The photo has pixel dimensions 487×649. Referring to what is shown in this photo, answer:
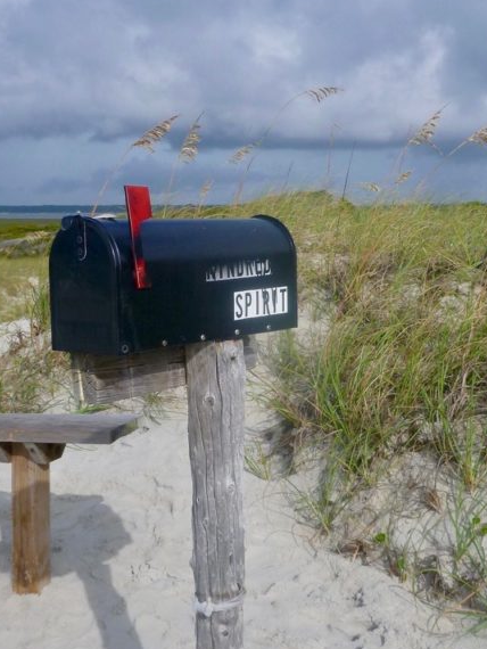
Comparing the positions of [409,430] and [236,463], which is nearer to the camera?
[236,463]

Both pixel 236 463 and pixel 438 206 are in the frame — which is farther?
pixel 438 206

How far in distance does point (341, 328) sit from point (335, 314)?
41 cm

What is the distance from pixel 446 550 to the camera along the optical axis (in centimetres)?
387

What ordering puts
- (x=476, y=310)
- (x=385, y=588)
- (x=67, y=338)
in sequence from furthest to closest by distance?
(x=476, y=310) > (x=385, y=588) > (x=67, y=338)

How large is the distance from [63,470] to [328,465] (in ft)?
5.79

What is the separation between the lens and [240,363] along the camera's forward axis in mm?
2485

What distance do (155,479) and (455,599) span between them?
1.97 meters

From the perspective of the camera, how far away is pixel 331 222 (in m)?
6.74

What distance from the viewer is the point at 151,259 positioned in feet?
6.96

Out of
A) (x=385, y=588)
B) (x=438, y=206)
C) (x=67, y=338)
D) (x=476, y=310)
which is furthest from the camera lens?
(x=438, y=206)

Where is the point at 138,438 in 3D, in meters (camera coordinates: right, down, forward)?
(-0.67, 0.73, 5.40)

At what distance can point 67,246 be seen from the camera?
218 cm

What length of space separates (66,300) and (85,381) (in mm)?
218

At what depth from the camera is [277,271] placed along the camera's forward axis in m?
2.51

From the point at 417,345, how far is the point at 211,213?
317 cm

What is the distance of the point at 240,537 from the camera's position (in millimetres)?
2508

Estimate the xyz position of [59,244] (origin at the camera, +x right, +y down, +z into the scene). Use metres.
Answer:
(-0.48, -0.21, 2.23)

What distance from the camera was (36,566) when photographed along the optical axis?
3.98m

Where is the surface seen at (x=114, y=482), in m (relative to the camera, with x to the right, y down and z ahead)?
(-0.77, 0.94, 5.02)

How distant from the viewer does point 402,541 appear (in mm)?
3989

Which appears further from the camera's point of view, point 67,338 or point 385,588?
point 385,588

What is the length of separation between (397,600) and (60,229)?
93.6 inches
